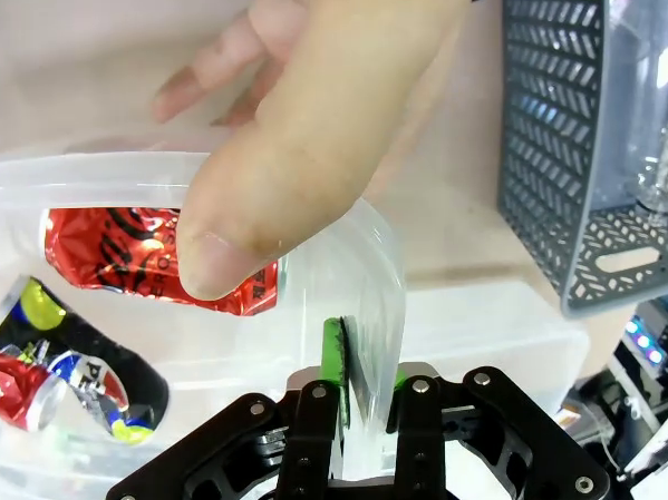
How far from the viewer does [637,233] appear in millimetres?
307

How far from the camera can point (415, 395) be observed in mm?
103

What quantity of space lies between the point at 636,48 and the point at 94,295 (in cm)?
54.6

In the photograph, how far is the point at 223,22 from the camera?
233mm

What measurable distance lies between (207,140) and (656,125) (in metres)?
0.419

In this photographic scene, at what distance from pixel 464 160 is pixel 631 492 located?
1637mm

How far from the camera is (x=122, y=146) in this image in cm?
26.7

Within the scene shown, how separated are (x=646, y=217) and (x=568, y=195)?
20.2 centimetres

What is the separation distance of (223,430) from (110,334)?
322 mm

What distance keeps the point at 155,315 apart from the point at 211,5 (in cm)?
26.7

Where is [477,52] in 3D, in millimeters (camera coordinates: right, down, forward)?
(105, -146, 262)

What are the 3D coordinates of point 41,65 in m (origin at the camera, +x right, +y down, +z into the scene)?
(-0.217, -0.137, 0.221)

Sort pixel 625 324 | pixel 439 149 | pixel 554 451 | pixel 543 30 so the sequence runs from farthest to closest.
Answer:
pixel 625 324
pixel 439 149
pixel 543 30
pixel 554 451

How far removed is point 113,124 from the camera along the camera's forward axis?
25.7 centimetres

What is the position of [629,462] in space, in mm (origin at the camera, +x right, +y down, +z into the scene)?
(1208, 875, 1173)

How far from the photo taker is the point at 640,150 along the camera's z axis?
314mm

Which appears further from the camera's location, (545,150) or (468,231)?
(468,231)

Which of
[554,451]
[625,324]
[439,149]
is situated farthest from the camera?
[625,324]

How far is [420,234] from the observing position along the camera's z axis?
1.113ft

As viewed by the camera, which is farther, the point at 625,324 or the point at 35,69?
the point at 625,324

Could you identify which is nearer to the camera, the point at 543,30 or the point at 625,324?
the point at 543,30

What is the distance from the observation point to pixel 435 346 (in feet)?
0.966

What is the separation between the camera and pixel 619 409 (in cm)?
201.4
